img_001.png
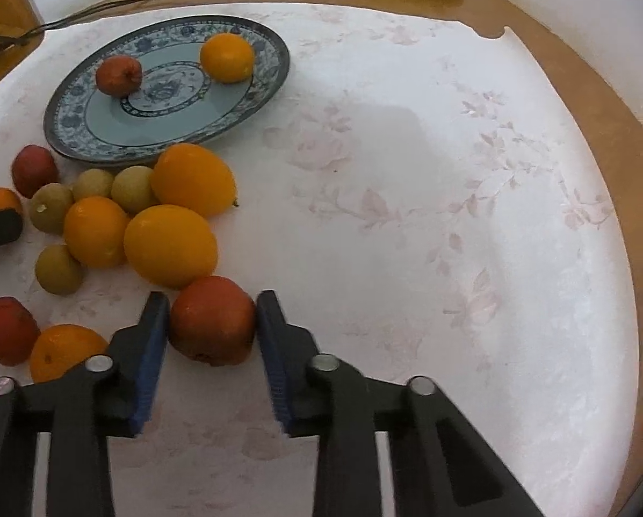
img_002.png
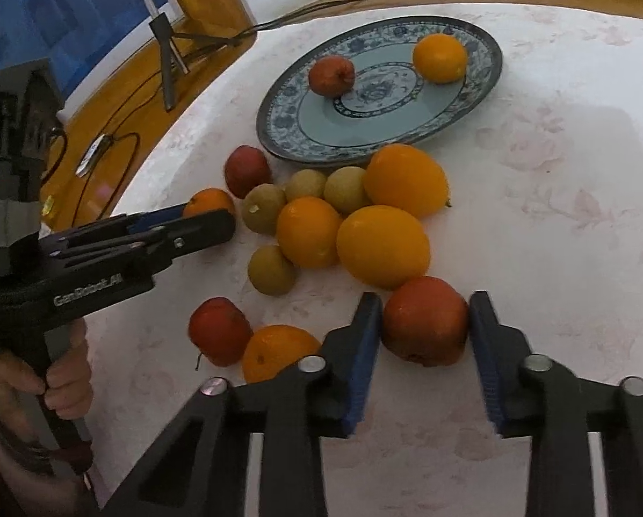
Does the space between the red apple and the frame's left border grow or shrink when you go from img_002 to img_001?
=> shrink
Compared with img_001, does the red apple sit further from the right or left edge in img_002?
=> left
